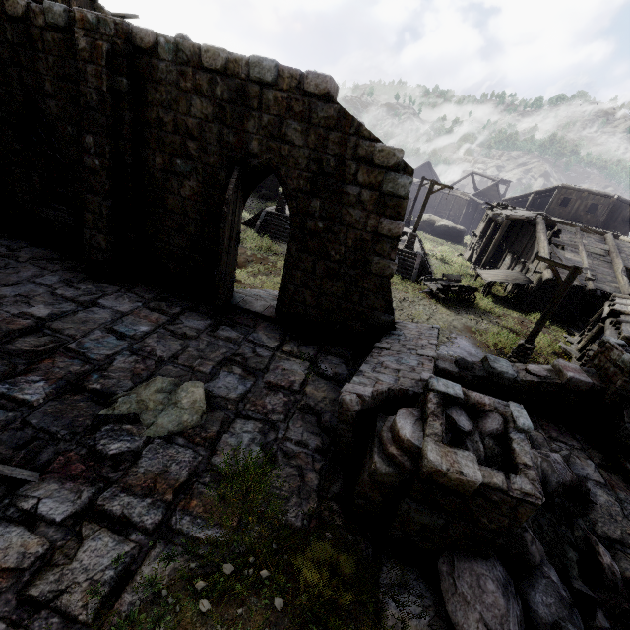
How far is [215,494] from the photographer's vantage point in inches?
179

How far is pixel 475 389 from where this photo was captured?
852 cm

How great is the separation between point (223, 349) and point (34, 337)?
3.70 metres

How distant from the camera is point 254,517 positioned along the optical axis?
4.18 meters

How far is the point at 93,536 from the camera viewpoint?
380 cm

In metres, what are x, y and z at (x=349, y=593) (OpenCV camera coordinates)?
(0.41, 3.29, 3.73)

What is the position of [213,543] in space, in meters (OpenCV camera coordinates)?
(-1.30, 2.92, 4.02)

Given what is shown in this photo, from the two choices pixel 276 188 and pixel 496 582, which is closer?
pixel 496 582

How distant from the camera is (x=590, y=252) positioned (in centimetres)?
2195

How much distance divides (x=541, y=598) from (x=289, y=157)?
8.73m

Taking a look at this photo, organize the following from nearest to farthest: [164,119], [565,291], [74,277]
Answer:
[164,119]
[74,277]
[565,291]

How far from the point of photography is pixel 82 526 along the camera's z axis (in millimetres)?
3869

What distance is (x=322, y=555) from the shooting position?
407cm

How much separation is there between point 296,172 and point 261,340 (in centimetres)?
421

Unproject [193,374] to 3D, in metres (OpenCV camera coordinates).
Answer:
(-2.53, 1.24, 6.55)

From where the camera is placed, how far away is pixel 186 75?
714 cm

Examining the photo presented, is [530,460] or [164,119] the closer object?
[530,460]

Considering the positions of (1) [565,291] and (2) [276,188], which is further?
(2) [276,188]

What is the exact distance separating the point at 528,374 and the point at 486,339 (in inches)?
310

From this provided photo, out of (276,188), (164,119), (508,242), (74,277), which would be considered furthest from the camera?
(276,188)

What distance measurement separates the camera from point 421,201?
51375 millimetres

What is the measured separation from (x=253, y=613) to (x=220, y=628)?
0.35 metres

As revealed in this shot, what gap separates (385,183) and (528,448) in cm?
566
